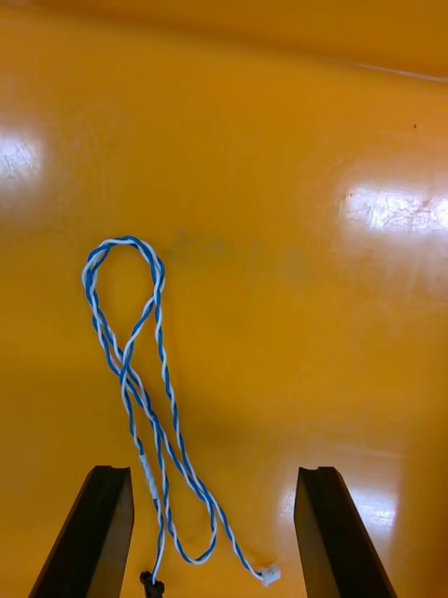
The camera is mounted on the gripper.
A string stretched from the spot at (214, 462) to the spot at (17, 282) would measure 10.0 cm.
The image puts the spot at (181, 85) at a depth of 11.6 cm.
The spot at (426, 272) is at a depth of 13.0 cm.
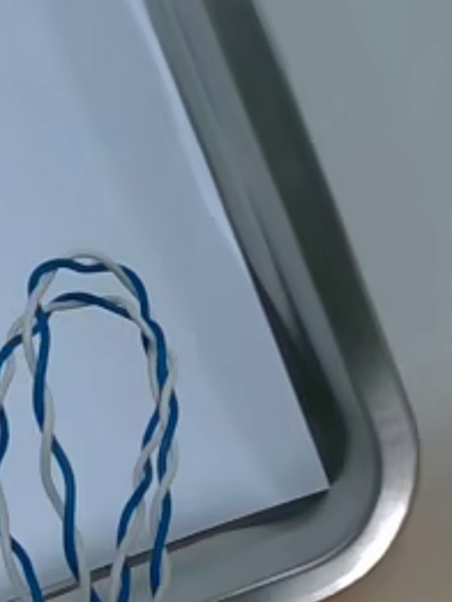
A string stretched from the spot at (347, 515) to the spot at (250, 183) would measure 9.0 cm.
The image puts the spot at (77, 250) at a depth of 25.1 cm.
The spot at (160, 51) is at a depth of 24.8 cm.
